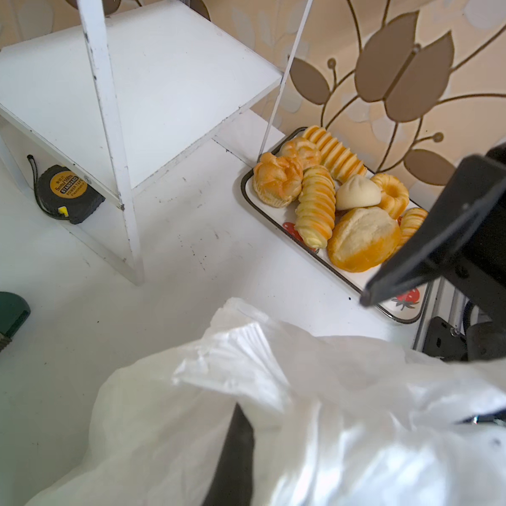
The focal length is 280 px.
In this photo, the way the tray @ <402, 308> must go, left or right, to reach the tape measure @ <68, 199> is left.
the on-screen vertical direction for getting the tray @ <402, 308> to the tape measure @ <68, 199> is up
